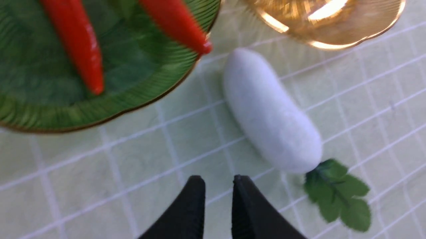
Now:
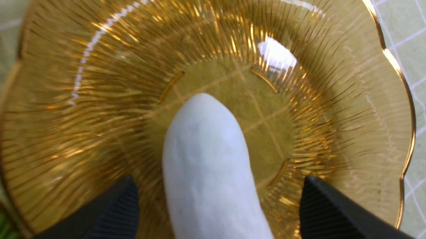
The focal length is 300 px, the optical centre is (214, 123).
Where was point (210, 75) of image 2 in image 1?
out of view
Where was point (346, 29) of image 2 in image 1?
out of view
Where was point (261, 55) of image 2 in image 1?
out of view
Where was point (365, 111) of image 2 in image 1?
out of view
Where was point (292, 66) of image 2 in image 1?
out of view
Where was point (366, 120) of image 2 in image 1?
out of view
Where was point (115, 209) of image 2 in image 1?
on the gripper
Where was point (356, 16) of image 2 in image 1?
out of view
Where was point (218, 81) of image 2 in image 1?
out of view
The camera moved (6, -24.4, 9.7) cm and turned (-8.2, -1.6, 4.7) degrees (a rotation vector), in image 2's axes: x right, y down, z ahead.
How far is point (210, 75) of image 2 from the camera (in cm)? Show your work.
In image 1: out of view, so can't triangulate
Depth by eye ≈ 20.7 cm
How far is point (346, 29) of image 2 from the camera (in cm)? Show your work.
In image 1: out of view, so can't triangulate
Depth by eye ≈ 22.5 cm
